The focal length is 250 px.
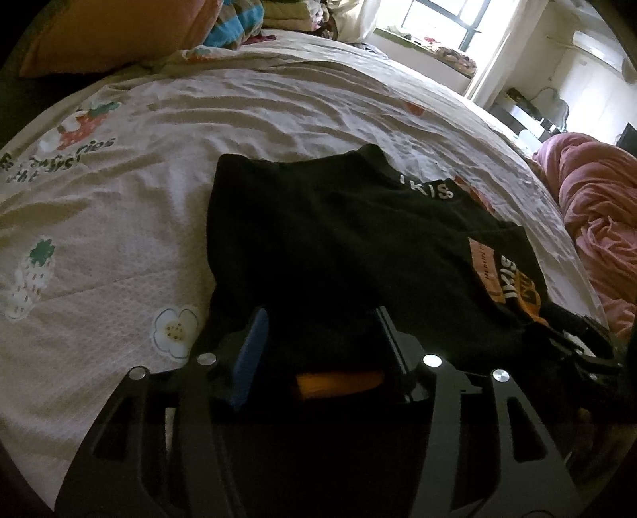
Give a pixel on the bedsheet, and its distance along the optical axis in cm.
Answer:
(120,247), 12.9 cm

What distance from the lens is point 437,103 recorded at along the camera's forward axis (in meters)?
0.68

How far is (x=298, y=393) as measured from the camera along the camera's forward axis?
99 millimetres

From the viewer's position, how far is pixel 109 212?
0.454ft

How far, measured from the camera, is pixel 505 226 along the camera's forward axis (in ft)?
0.90

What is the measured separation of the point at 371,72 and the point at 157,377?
905 mm

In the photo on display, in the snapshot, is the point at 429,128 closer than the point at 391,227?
No

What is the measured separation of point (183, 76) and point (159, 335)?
0.42 meters

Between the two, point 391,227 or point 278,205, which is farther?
point 391,227

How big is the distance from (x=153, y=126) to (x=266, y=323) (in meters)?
0.26

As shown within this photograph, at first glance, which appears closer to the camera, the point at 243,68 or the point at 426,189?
the point at 426,189

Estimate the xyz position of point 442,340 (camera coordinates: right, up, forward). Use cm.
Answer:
(7.9, -5.4, 13.3)

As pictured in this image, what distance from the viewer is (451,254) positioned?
0.626 ft

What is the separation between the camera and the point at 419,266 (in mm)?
172

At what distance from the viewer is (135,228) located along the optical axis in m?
0.14

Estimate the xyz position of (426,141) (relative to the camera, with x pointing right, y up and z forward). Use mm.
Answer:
(190, 197, 368)

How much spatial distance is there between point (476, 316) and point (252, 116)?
0.30m

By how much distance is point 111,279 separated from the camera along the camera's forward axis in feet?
0.38
